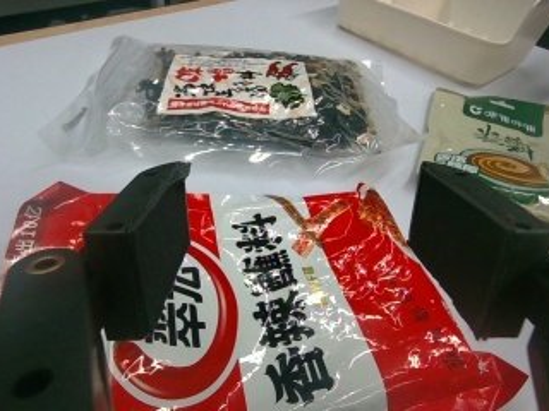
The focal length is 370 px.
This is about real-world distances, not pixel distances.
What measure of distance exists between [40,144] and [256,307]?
0.203 meters

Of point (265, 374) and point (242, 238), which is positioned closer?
point (265, 374)

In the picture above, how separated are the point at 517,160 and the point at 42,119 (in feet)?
1.223

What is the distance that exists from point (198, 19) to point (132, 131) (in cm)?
27.3

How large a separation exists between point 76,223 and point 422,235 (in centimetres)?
17.0

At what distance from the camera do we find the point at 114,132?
26.5cm

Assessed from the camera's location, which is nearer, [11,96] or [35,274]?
[35,274]

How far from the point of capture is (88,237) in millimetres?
74

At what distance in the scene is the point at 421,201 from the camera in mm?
104

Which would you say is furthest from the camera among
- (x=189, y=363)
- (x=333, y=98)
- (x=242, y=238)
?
(x=333, y=98)

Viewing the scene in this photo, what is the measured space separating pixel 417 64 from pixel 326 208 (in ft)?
0.975

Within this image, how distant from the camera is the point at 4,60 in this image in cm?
34.7

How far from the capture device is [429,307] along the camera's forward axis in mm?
182

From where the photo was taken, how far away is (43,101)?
1.002 ft

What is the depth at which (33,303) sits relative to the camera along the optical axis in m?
0.063

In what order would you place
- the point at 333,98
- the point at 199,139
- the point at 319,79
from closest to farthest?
the point at 199,139, the point at 333,98, the point at 319,79

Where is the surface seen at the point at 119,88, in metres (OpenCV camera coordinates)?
(-0.126, -0.096, 0.302)

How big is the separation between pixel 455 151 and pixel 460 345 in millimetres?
175

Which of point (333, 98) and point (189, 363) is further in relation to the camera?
point (333, 98)

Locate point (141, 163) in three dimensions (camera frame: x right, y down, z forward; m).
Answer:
(-0.094, -0.030, 0.262)

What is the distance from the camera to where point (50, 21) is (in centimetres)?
154.4

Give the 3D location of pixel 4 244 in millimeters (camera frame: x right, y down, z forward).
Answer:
(-149, 21, 204)

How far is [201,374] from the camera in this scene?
0.159 metres
